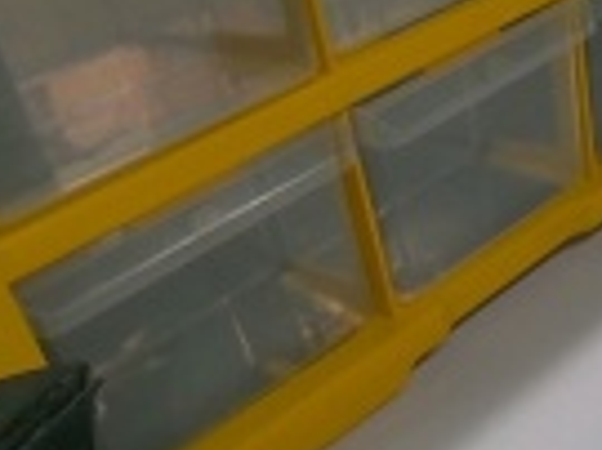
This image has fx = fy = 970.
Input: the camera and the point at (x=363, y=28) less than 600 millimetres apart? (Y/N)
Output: Y
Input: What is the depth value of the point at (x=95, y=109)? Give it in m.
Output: 0.274
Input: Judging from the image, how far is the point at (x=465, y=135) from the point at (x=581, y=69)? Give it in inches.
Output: 2.6
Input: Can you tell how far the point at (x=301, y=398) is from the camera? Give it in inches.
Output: 13.0
